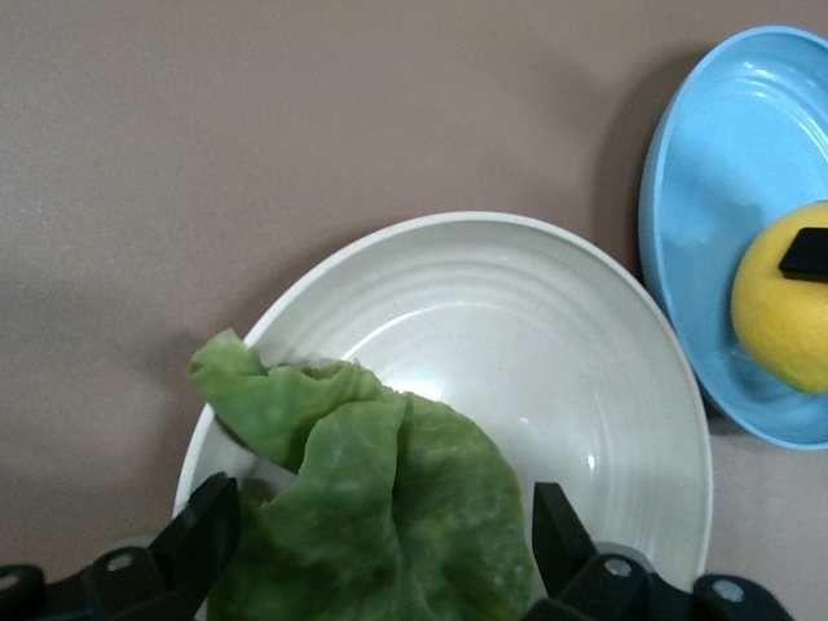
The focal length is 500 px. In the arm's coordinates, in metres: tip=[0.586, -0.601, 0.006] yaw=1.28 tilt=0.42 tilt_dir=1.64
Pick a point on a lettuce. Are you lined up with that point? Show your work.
Lettuce: pixel (397, 523)
Spot straight below the gripper: (386, 505)
Error right in the image ≈ 0.000 m
Error up in the image ≈ -0.003 m
Image right, in the arm's axes = (cos(yaw), sin(yaw)) = (cos(1.28), sin(1.28)) = (0.287, 0.958)
Image up, in the arm's axes = (-sin(yaw), cos(yaw)) = (-0.958, 0.287)
Move = error right × image right + error up × image up = 0.000 × (0.287, 0.958) + (-0.003) × (-0.958, 0.287) = (0.003, -0.001) m
Goal = tip + move = (0.586, -0.601) + (0.003, -0.001) = (0.589, -0.602) m
Length of the move = √(0.003² + (-0.001)²) = 0.003 m
Lined up (within 0.02 m)? 0.003 < 0.02, so yes
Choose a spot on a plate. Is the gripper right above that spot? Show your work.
Plate: pixel (496, 316)
Spot straight below the gripper: (386, 505)
Error right in the image ≈ 0.044 m
Error up in the image ≈ 0.062 m
Image right, in the arm's axes = (cos(yaw), sin(yaw)) = (cos(1.28), sin(1.28)) = (0.287, 0.958)
Image up, in the arm's axes = (-sin(yaw), cos(yaw)) = (-0.958, 0.287)
Move = error right × image right + error up × image up = 0.044 × (0.287, 0.958) + 0.062 × (-0.958, 0.287) = (-0.047, 0.060) m
Goal = tip + move = (0.586, -0.601) + (-0.047, 0.060) = (0.539, -0.541) m
Length of the move = √((-0.047)² + 0.060²) = 0.076 m
Lined up (within 0.02 m)? 0.076 ≥ 0.02, so no
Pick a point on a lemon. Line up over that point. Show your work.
Lemon: pixel (778, 311)
Spot straight below the gripper: (386, 505)
Error right in the image ≈ 0.153 m
Error up in the image ≈ 0.064 m
Image right, in the arm's axes = (cos(yaw), sin(yaw)) = (cos(1.28), sin(1.28)) = (0.287, 0.958)
Image up, in the arm's axes = (-sin(yaw), cos(yaw)) = (-0.958, 0.287)
Move = error right × image right + error up × image up = 0.153 × (0.287, 0.958) + 0.064 × (-0.958, 0.287) = (-0.017, 0.165) m
Goal = tip + move = (0.586, -0.601) + (-0.017, 0.165) = (0.569, -0.436) m
Length of the move = √((-0.017)² + 0.165²) = 0.166 m
Lined up already (within 0.02 m)? 0.166 ≥ 0.02, so no
